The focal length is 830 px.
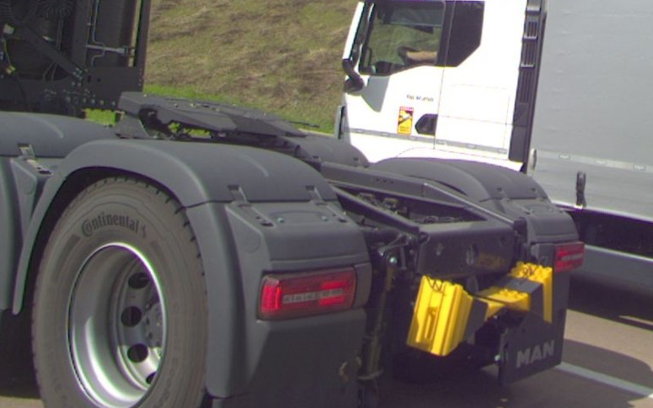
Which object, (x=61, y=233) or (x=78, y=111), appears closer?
(x=61, y=233)

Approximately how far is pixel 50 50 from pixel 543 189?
10.3ft

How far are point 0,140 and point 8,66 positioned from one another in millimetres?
414

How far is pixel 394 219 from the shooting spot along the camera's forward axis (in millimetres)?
2402

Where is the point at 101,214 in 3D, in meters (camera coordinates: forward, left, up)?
(3.34, 0.80, -0.03)

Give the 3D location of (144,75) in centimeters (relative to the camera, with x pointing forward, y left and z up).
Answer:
(593, 118, 85)

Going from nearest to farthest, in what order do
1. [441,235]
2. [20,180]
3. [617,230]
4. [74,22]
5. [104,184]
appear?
1. [441,235]
2. [104,184]
3. [617,230]
4. [20,180]
5. [74,22]

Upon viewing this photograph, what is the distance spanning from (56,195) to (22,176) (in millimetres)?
453

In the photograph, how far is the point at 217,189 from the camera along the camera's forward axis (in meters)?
3.34

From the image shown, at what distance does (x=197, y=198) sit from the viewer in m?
3.26

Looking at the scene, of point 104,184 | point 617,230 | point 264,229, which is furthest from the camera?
point 617,230

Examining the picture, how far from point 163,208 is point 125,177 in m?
0.19

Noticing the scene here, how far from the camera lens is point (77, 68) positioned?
5500 millimetres

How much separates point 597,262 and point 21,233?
7.88 feet

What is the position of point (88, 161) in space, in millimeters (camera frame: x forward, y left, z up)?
(3356, 852, 168)

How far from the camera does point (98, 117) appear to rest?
5.75 m

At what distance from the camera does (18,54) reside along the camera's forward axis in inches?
209

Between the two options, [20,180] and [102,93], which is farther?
[102,93]

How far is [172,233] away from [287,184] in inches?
16.6

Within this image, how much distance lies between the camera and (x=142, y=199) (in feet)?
10.2

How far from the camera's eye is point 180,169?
3.40m

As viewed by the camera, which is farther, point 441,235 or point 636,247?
point 636,247

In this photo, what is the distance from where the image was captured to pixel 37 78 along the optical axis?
5512 mm
